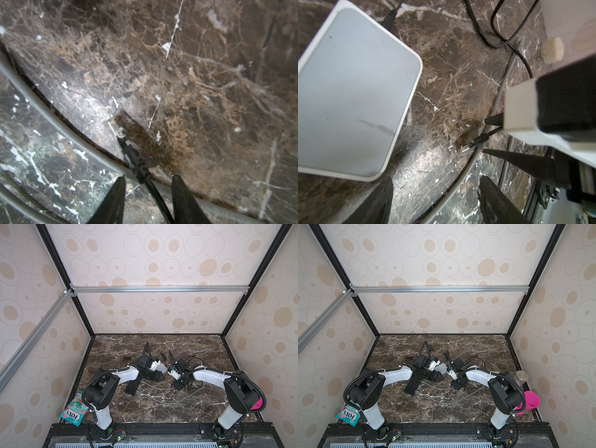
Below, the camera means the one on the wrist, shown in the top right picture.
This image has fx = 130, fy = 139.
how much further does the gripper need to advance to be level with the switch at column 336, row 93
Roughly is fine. 16mm
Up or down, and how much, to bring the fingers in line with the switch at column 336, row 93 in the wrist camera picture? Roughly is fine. up 62mm
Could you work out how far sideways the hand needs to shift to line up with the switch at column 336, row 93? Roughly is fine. left 62mm
